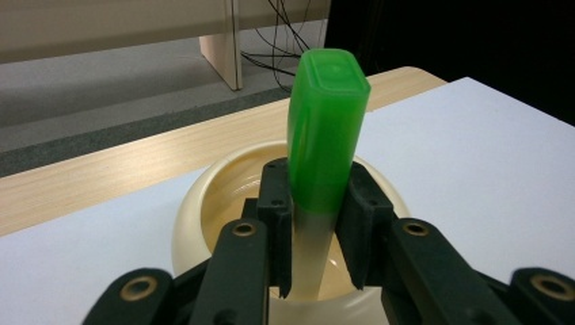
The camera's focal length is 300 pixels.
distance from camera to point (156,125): 153.1 centimeters
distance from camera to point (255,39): 224.7 centimeters
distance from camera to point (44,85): 174.3 centimeters
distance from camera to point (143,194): 24.9 centimeters
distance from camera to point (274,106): 40.9 centimeters
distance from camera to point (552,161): 31.6 centimeters
